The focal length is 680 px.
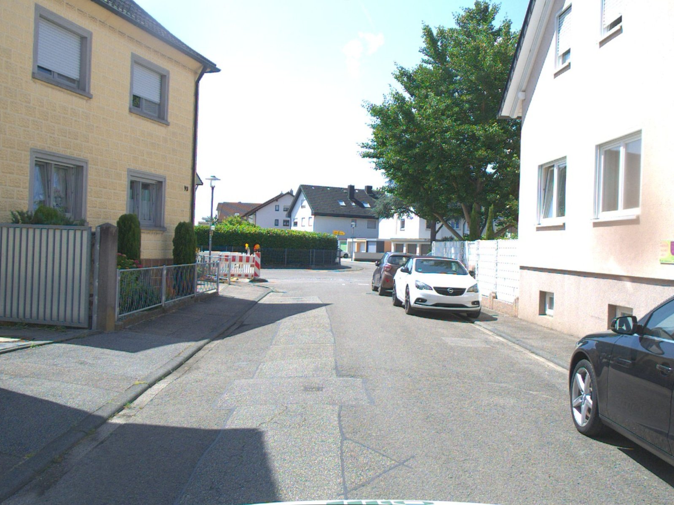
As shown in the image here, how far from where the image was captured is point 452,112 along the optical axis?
86.1 feet

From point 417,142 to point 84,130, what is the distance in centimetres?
1338

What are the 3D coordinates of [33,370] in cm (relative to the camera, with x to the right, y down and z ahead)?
(-346, 128, 779)

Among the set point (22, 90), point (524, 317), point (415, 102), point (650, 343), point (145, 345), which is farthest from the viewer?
point (415, 102)

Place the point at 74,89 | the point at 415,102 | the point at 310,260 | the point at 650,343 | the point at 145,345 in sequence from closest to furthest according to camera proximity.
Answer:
the point at 650,343 < the point at 145,345 < the point at 74,89 < the point at 415,102 < the point at 310,260

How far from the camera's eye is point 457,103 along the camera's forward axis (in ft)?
85.8

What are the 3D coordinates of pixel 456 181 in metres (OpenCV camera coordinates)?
(4.65, -2.63, 26.43)

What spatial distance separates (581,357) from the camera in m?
6.23

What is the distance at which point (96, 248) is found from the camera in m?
11.4

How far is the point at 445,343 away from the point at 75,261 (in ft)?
20.9

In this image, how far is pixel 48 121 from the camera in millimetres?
14590

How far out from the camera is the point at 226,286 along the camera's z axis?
24709 mm

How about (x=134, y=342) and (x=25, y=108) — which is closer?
(x=134, y=342)

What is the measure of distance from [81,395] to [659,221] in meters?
8.39

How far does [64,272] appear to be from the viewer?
11428mm

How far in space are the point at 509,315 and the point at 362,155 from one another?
44.5 feet

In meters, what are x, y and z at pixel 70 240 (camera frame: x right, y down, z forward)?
(-4.43, -0.18, 11.36)

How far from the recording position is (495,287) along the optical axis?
19711 mm

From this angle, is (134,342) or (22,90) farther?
(22,90)

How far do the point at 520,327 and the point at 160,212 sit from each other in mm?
10382

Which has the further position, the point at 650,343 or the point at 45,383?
the point at 45,383

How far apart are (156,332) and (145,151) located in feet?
26.1

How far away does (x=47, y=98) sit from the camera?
14573mm
